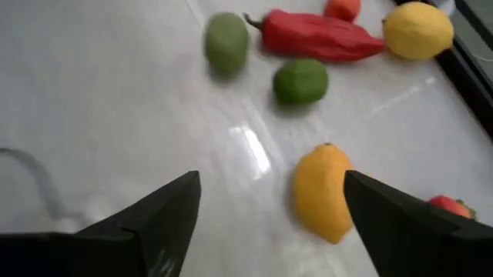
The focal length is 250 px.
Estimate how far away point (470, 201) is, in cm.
24.6
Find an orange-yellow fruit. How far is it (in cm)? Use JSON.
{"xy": [323, 191], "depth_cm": 20.0}
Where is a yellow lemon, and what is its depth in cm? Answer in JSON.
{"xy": [419, 30], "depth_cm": 24.9}
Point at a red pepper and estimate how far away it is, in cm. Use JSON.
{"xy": [320, 35], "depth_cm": 25.0}
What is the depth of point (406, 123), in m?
0.263
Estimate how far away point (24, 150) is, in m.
0.230
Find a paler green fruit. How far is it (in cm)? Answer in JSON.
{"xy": [226, 42], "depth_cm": 23.2}
